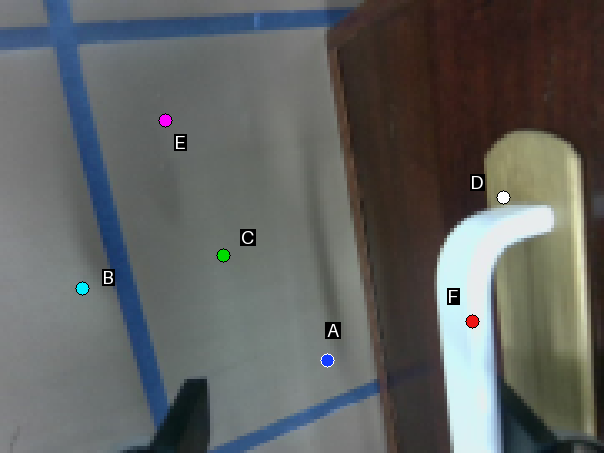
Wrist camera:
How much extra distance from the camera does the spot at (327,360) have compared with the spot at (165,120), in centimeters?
5.1 cm.

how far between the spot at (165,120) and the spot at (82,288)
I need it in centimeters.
9.8 cm.

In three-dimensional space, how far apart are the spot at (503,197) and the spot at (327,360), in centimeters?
17.5 cm.

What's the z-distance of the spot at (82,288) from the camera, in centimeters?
22.6 cm.

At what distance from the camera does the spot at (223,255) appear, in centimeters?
25.3 cm.

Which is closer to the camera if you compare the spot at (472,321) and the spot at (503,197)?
The spot at (472,321).

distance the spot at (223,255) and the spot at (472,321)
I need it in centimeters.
15.8 cm.

